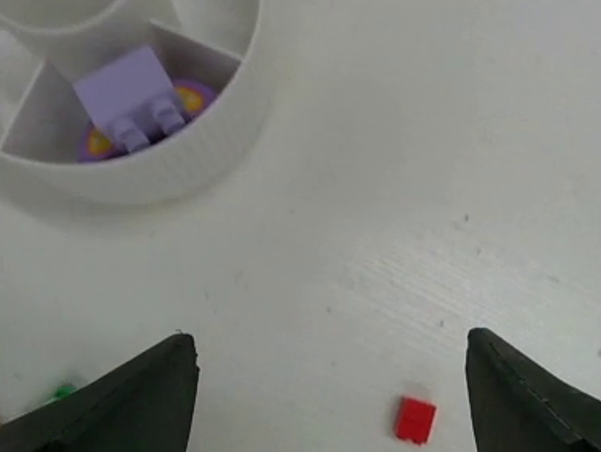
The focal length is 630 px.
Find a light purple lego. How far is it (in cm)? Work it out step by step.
Location: (129, 99)
Edge pixels: (94, 124), (171, 81)
Size in the image = √((171 - 94)² + (124 - 81)²) = 88 px
True size ≈ 3.1 cm
Distance from the camera = focal length × true size / size in the image = 630 × 3.1 / 88 = 22.2 cm
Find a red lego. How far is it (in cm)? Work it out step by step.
Location: (415, 419)
Edge pixels: (410, 441), (419, 400)
Size in the image = √((419 - 410)² + (441 - 400)²) = 42 px
True size ≈ 2.0 cm
Distance from the camera = focal length × true size / size in the image = 630 × 2.0 / 42 = 30.0 cm
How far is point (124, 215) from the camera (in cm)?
33.5
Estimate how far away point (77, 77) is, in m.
0.26
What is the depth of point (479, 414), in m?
0.13
